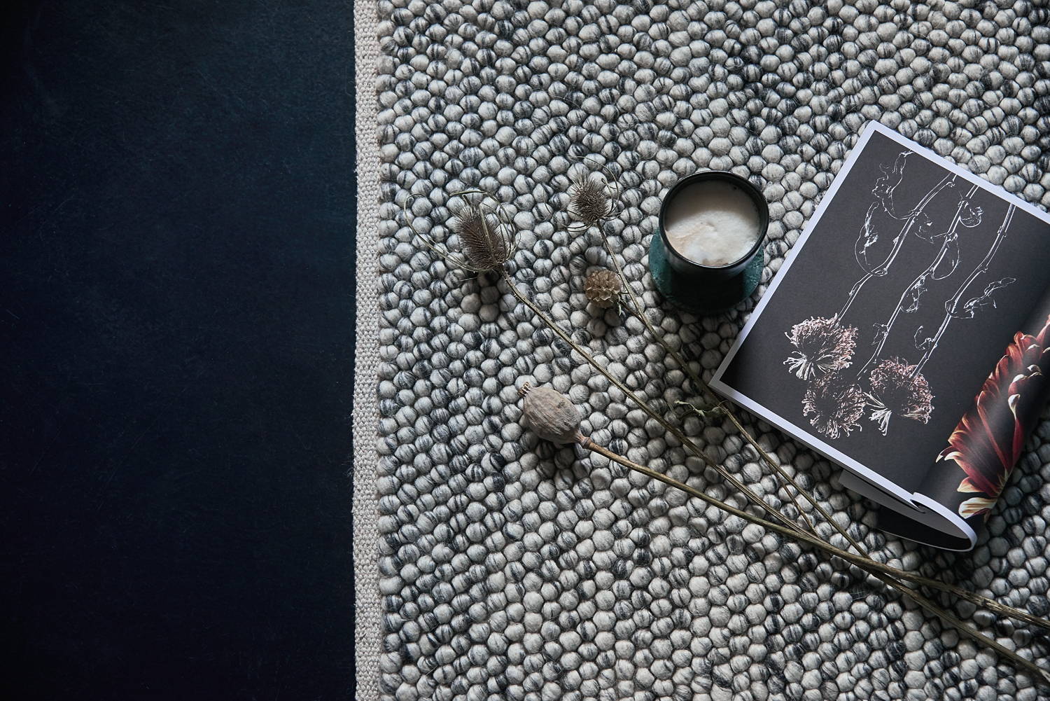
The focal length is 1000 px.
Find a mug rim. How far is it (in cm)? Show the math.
Pixel: (734, 181)
Edges: (659, 218), (768, 212)
Size in pixels = √((768 - 659)² + (218 - 212)²) = 109 px
Real size ≈ 7.6 cm
Distance = focal length · real size / size in pixels = 1000 · 7.6 / 109 = 69.7 cm
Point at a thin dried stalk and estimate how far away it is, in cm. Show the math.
Pixel: (722, 404)
Edges: (598, 227), (860, 552)
Size in pixels = √((860 - 598)² + (552 - 227)²) = 417 px
Real size ≈ 31.1 cm
Distance = focal length · real size / size in pixels = 1000 · 31.1 / 417 = 74.6 cm
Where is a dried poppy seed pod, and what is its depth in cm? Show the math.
Pixel: (550, 414)
Edges: (522, 387), (579, 440)
Size in pixels = √((579 - 522)² + (440 - 387)²) = 78 px
Real size ≈ 5.7 cm
Distance = focal length · real size / size in pixels = 1000 · 5.7 / 78 = 73.1 cm
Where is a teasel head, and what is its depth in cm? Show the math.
Pixel: (472, 231)
Edges: (404, 212), (516, 244)
Size in pixels = √((516 - 404)² + (244 - 212)²) = 116 px
Real size ≈ 8.9 cm
Distance = focal length · real size / size in pixels = 1000 · 8.9 / 116 = 76.7 cm
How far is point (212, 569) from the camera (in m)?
0.905
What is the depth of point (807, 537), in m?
0.729
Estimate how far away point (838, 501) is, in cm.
74.3
